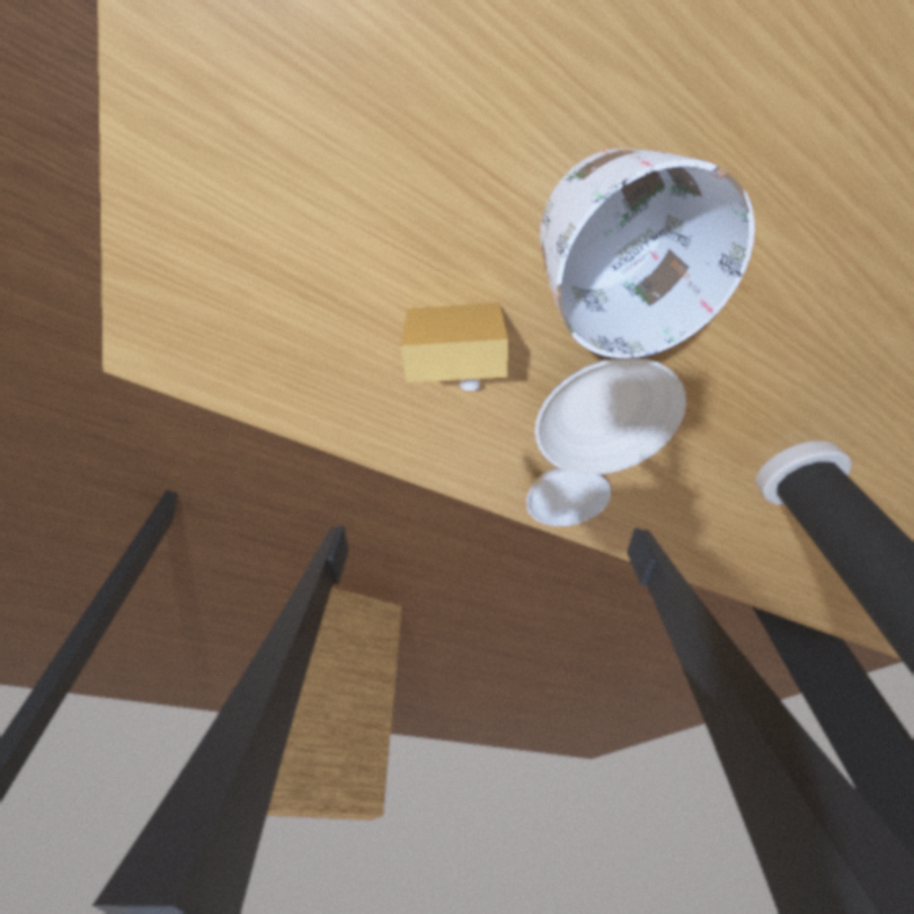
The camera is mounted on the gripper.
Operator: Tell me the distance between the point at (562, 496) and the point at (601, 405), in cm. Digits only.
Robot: 14
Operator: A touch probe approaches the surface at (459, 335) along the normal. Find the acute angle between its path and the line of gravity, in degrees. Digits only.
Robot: 88
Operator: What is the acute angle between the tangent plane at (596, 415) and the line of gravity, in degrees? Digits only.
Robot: 90
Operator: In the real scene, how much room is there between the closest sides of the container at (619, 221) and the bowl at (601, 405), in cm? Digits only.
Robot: 5
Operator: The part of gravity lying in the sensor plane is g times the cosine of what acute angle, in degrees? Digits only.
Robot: 47
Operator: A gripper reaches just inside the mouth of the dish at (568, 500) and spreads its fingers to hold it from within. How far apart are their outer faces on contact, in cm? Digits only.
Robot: 10
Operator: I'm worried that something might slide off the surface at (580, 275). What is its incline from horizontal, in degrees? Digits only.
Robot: 0
